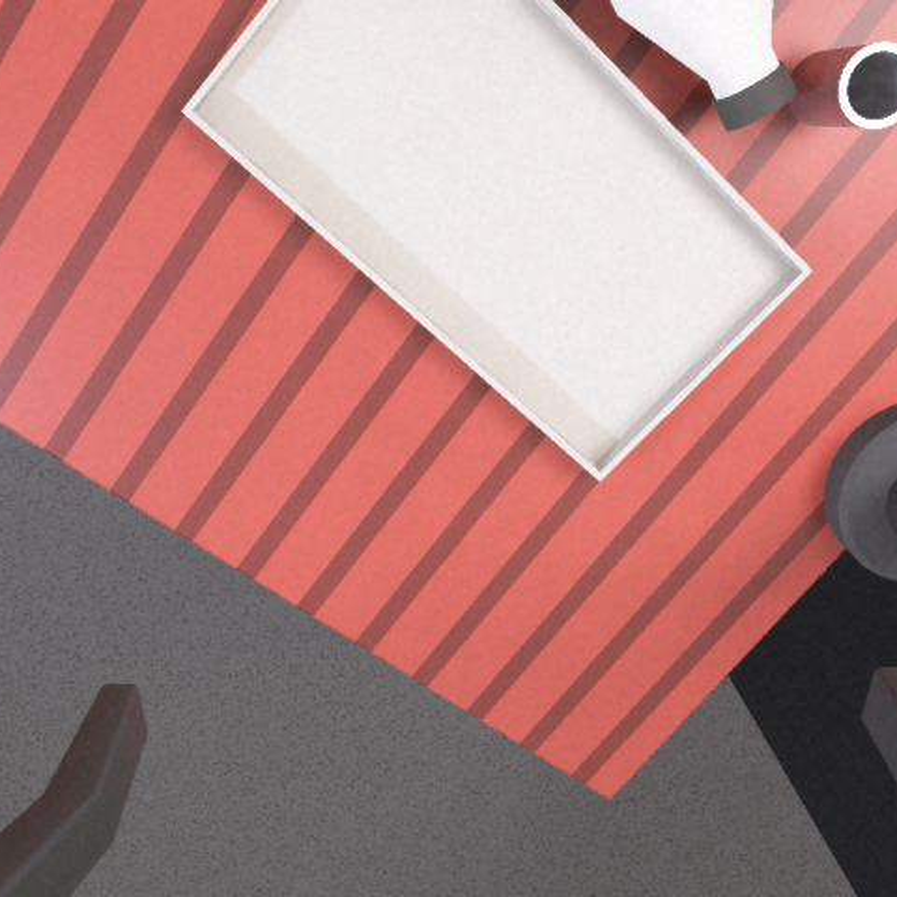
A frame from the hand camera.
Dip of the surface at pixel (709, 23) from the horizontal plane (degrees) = 36
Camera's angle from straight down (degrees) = 19
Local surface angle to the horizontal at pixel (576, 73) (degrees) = 0
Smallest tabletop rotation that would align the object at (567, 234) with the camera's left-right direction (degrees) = 42
